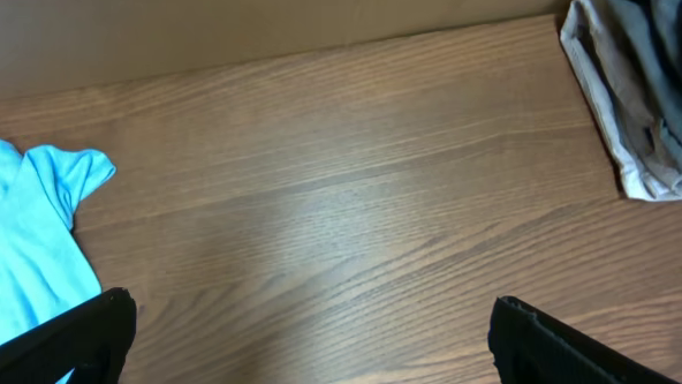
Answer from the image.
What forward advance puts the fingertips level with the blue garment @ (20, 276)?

About 211 millimeters along the axis.

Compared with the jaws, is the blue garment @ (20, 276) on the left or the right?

Left, judging by the image.

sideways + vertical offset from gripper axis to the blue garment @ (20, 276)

The gripper should go 287 millimeters left and 173 millimeters down.

